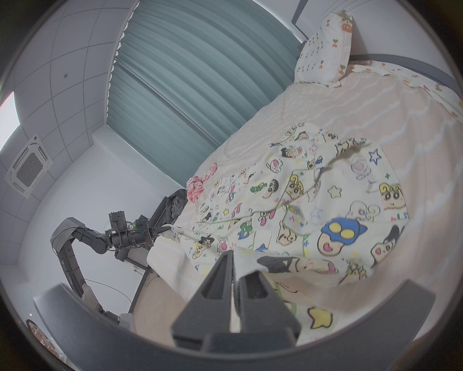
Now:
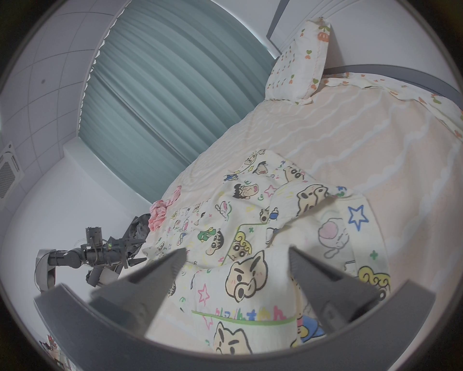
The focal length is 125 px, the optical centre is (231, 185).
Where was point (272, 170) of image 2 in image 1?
[313, 136]
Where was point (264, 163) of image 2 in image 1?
[304, 132]
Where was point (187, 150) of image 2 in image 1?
[216, 132]
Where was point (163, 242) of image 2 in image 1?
[208, 205]
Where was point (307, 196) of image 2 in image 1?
[342, 144]
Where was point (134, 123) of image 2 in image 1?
[164, 109]
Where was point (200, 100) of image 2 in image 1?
[229, 84]
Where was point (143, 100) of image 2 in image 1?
[172, 85]
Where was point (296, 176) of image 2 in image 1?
[332, 137]
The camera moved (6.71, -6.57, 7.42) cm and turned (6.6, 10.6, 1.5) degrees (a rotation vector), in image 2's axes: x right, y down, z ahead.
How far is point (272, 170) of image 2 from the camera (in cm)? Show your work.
In image 1: (313, 136)
Lens distortion: too large to triangulate
Depth by eye ≈ 23.9 cm
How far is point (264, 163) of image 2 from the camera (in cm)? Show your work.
In image 1: (304, 132)
Lens distortion: too large to triangulate
Depth by eye ≈ 28.6 cm
